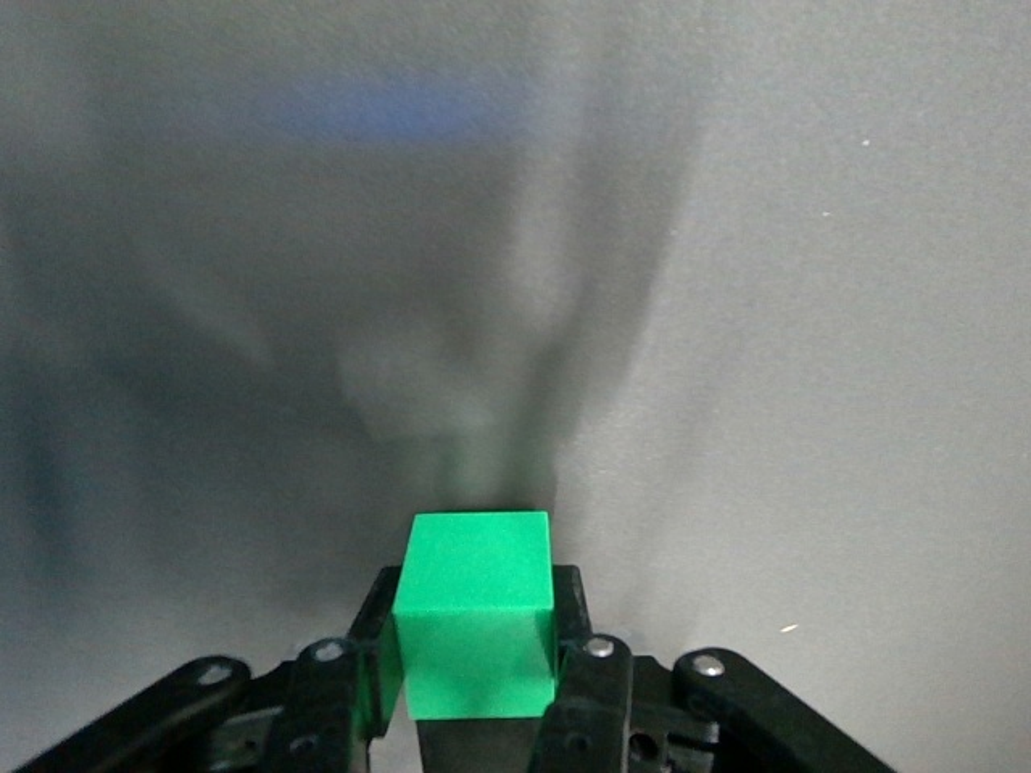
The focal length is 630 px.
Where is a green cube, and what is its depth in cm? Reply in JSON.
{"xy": [474, 604], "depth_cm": 12.9}
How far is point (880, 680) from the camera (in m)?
0.215
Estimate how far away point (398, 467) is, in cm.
15.9
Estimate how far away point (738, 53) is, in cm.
11.9
